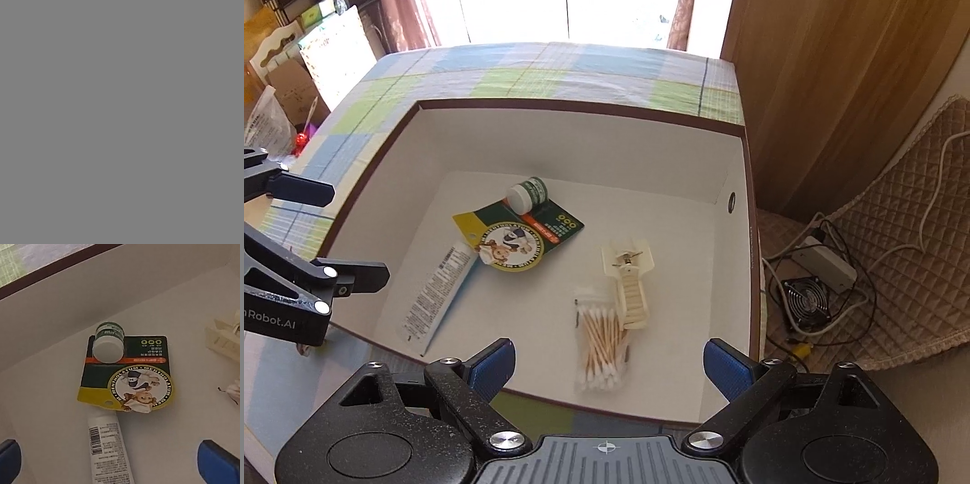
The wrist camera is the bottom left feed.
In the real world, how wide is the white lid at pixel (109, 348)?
31 mm
